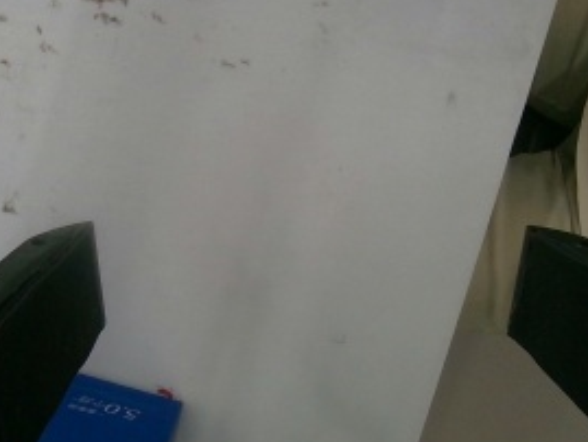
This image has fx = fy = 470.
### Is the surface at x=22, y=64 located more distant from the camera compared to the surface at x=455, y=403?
nope

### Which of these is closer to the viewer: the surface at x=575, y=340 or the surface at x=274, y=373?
the surface at x=575, y=340

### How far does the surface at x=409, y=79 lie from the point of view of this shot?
It's about 256 millimeters away.

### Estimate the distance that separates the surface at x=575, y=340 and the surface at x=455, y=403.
Estimated: 761 millimeters.

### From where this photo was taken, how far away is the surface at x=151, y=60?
Somewhere near 246 millimeters.

